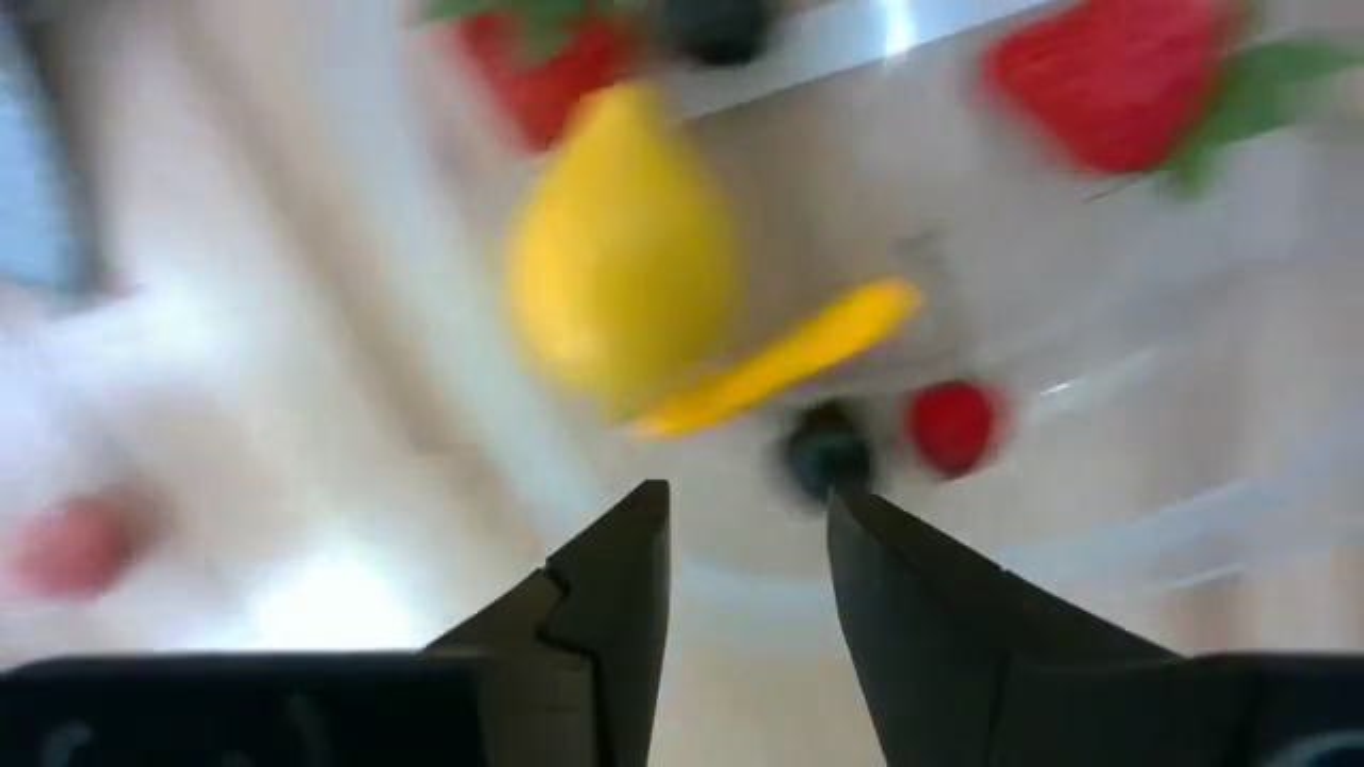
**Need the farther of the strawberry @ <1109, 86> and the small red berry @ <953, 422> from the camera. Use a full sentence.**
Checking the strawberry @ <1109, 86> against the small red berry @ <953, 422>, the farther from the camera turns out to be the small red berry.

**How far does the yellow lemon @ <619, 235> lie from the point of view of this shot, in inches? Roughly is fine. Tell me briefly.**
The depth of the yellow lemon @ <619, 235> is 6 in.

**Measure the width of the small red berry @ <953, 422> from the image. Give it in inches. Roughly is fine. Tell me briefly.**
Measured across, the small red berry @ <953, 422> comes to 1 in.

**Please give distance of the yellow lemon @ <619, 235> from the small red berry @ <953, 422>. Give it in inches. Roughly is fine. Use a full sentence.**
The distance of the yellow lemon @ <619, 235> from the small red berry @ <953, 422> is about 4 in.

